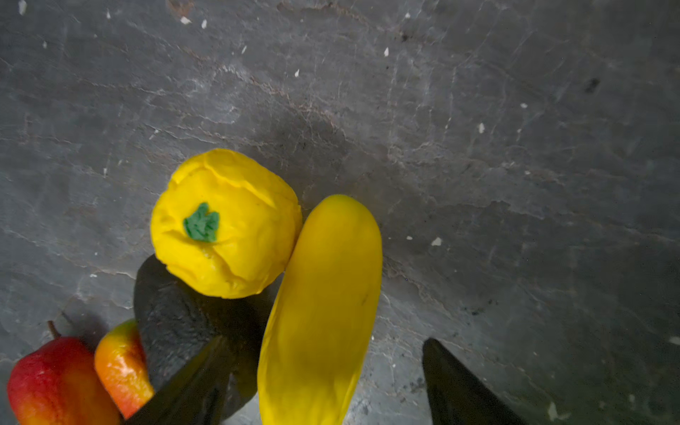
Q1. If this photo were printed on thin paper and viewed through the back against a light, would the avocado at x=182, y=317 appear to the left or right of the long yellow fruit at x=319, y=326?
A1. right

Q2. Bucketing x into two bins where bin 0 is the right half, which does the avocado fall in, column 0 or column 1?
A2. column 1

